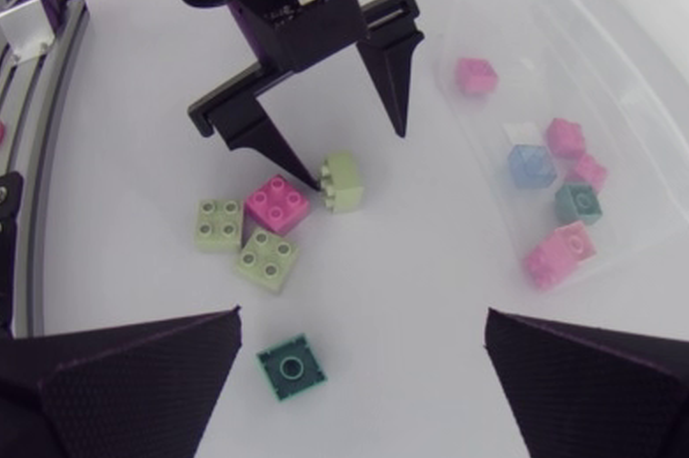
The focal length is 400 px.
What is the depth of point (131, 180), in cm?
27.5
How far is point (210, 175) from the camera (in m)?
0.288
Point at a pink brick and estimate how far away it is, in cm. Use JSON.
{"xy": [275, 205], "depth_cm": 26.2}
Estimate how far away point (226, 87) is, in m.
0.222
